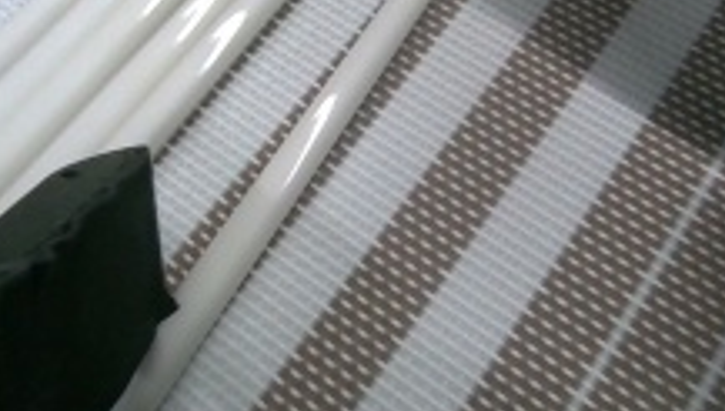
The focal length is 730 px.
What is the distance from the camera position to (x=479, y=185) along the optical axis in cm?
10.6

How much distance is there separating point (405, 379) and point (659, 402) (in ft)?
0.109

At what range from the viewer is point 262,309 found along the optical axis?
10.4cm

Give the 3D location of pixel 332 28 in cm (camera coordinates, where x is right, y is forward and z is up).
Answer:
(-0.5, 11.6, 2.9)

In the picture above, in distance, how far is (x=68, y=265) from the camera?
71mm

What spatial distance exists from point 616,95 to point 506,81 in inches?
0.66

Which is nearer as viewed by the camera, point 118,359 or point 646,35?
point 118,359

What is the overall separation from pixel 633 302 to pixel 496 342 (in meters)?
0.020

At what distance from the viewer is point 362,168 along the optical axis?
108 mm

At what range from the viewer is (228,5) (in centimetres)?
11.5

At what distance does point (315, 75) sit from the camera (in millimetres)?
114

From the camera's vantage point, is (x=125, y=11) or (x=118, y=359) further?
(x=125, y=11)

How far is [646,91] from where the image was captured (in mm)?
108

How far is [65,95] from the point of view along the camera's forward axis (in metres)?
0.113

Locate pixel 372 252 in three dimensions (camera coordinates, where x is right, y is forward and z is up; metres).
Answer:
(0.002, 0.105, -0.006)

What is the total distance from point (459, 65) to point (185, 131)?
0.044 m
